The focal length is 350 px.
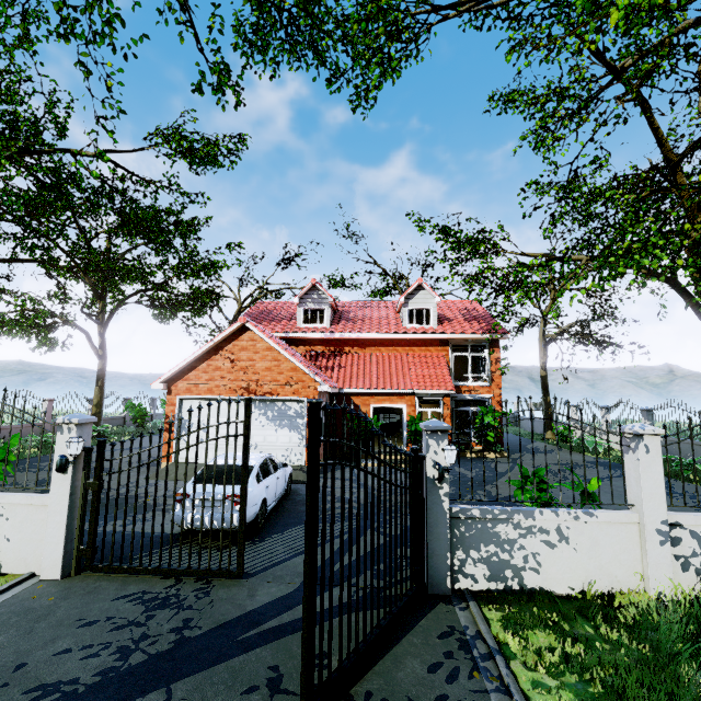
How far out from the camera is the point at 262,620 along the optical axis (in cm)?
470

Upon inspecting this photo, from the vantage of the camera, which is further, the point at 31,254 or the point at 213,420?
the point at 31,254

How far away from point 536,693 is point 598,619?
1.80 meters

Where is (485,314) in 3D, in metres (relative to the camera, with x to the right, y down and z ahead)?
(8.27, -2.18, 21.44)

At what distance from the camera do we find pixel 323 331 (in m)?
19.9

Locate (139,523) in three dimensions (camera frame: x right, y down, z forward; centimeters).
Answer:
(-489, 400, 812)

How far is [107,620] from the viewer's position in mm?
4664

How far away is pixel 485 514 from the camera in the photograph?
18.4 feet

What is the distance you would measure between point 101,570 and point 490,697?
595 centimetres

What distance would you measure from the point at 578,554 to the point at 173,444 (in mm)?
13182

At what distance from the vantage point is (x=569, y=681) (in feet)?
12.5

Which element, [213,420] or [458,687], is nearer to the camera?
[458,687]

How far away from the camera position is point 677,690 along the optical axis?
3.65 metres

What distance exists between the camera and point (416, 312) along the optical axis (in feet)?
65.8

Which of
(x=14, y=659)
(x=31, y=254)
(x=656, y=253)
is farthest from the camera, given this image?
(x=31, y=254)

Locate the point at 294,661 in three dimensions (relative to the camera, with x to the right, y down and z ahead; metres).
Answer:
(-0.64, 3.54, 4.00)

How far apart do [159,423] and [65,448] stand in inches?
937

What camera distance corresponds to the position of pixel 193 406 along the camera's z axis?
13.8 metres

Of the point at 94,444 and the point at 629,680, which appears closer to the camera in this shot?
the point at 629,680

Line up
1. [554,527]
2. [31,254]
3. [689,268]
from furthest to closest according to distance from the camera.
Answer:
[31,254]
[689,268]
[554,527]

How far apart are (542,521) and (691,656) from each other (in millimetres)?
1963

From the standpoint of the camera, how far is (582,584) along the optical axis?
543cm

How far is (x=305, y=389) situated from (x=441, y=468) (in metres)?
8.63
